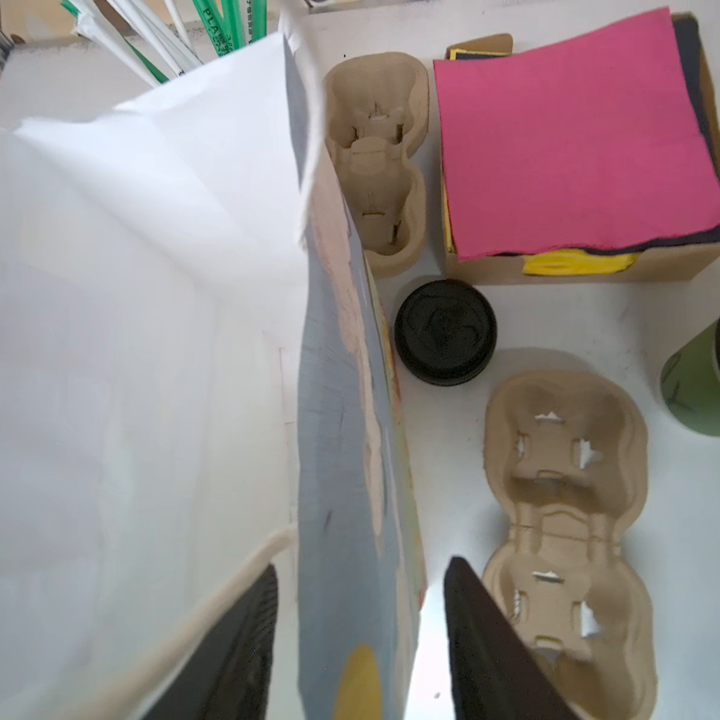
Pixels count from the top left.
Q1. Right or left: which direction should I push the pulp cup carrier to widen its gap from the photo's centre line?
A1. Right.

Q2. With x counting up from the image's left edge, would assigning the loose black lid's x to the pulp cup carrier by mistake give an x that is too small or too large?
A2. Too small.

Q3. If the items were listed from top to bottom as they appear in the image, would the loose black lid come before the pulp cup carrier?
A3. Yes.

